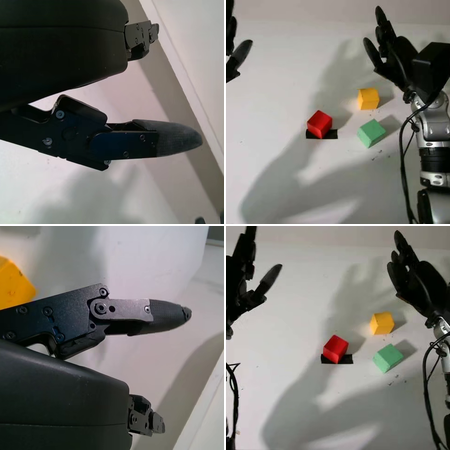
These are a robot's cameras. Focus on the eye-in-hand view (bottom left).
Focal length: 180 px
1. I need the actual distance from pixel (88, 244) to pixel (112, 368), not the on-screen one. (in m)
Approximately 0.387 m.
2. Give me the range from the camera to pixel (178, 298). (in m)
The camera is 0.765 m from pixel (178, 298).
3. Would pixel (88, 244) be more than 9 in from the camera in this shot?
yep
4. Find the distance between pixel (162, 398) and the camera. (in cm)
Roughly 77.0 cm from the viewpoint.
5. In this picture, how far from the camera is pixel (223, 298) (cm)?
Around 102.5 cm.
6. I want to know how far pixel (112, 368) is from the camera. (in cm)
59.4 cm, roughly.
